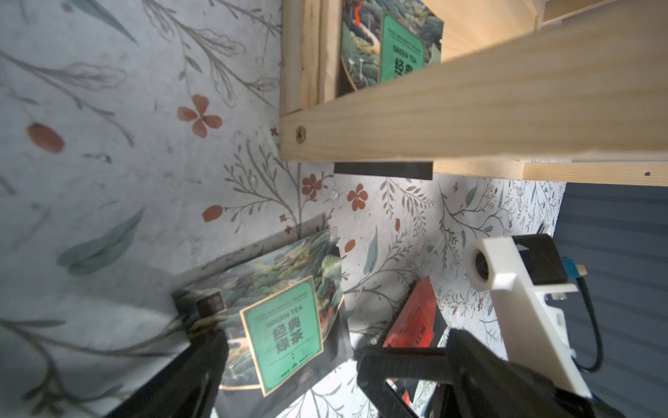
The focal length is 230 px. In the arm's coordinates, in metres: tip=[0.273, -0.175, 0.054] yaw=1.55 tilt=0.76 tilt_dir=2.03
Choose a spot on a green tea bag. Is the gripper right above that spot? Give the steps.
Green tea bag: pixel (285, 326)
Spot straight below the gripper: (287, 301)
Gap right in the image ≈ -0.001 m
Gap up in the image ≈ -0.014 m
Image right, in the arm's axes = (cos(yaw), sin(yaw)) = (cos(1.55), sin(1.55)) = (0.021, 1.000)
Image up, in the arm's axes = (-sin(yaw), cos(yaw)) = (-1.000, 0.021)
Move = gap right · image right + gap up · image up = -0.001 · (0.021, 1.000) + (-0.014) · (-1.000, 0.021) = (0.014, -0.001) m
Target = tip + move = (0.273, -0.175) + (0.014, -0.001) = (0.287, -0.176) m
Distance to move = √(0.014² + (-0.001)²) = 0.014 m
Lined up (within 0.02 m)? 0.014 < 0.02, so yes
